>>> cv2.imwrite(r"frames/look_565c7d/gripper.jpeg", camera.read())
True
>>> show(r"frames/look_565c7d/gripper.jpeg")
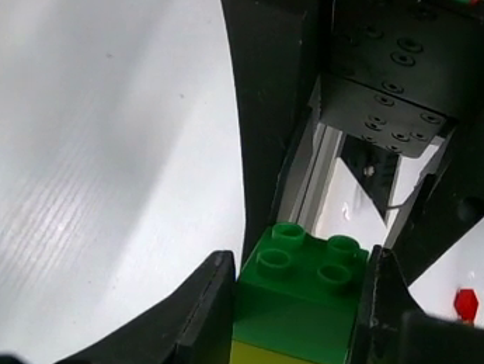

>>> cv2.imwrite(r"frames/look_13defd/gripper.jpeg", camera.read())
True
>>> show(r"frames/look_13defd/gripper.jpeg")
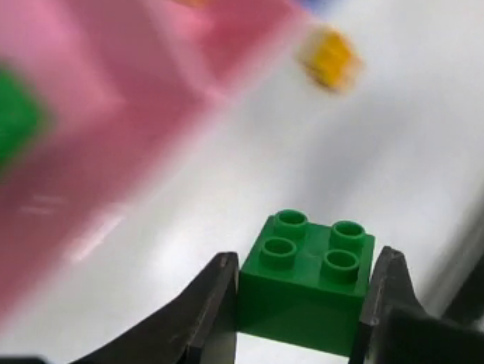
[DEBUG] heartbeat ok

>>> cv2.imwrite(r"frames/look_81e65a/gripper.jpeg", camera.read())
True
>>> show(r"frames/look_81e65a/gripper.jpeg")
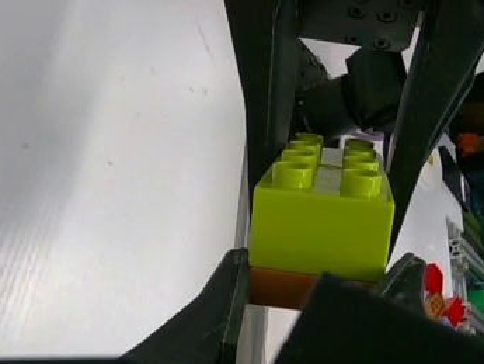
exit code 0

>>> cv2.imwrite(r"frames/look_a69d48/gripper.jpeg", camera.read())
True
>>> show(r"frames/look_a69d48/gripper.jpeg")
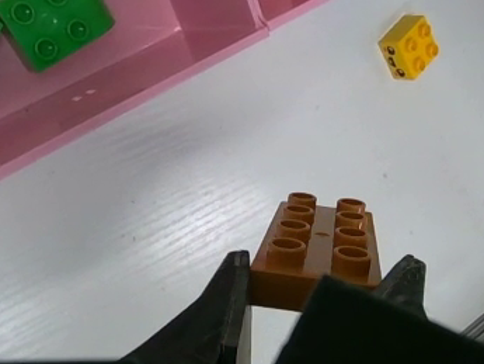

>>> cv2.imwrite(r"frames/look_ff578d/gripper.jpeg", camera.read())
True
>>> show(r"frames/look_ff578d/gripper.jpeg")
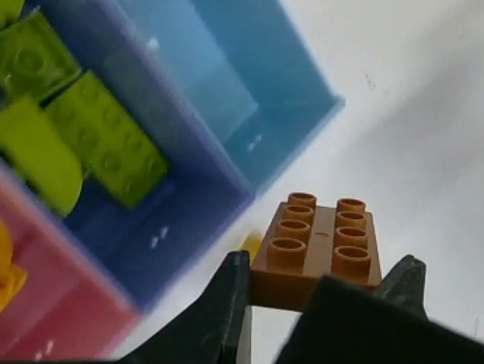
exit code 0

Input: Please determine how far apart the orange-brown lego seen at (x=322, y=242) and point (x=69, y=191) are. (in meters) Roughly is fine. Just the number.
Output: 0.12
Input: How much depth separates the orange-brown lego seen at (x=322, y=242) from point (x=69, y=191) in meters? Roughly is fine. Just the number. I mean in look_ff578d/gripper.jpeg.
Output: 0.08
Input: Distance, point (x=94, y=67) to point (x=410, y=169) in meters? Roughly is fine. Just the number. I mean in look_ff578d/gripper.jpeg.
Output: 0.26
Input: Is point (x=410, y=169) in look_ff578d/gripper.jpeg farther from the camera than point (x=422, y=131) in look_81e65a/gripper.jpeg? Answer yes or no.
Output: Yes.
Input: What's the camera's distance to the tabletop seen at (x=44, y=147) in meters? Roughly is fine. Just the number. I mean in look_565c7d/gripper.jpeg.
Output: 0.31
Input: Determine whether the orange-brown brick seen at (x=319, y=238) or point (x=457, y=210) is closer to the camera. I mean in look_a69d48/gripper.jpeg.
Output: orange-brown brick seen at (x=319, y=238)
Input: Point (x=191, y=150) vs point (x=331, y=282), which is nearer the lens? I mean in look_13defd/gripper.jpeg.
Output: point (x=331, y=282)
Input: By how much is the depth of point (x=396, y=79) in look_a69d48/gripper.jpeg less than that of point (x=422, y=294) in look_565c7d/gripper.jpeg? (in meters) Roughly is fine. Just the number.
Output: 0.29
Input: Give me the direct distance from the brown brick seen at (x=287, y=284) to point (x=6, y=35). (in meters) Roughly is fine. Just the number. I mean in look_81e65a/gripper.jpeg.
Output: 0.29
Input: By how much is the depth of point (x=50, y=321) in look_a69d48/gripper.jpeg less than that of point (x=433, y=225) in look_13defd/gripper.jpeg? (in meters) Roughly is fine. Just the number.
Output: 0.26
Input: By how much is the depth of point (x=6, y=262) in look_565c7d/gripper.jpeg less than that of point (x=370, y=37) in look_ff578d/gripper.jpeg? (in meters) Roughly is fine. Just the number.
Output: 0.11
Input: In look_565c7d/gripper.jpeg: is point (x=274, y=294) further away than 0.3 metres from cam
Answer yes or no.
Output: No.
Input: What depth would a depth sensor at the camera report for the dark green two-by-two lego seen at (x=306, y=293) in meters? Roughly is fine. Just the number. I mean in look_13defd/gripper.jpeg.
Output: 0.13
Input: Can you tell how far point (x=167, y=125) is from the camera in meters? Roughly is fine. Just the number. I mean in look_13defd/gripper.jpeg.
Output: 0.25
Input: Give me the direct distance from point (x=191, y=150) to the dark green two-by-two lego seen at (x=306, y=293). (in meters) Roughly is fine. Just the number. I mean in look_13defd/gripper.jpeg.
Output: 0.20
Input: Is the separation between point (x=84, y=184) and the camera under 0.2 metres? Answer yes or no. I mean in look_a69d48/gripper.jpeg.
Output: No.
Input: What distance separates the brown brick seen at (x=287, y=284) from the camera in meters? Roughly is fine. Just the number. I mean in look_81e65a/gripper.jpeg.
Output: 0.13
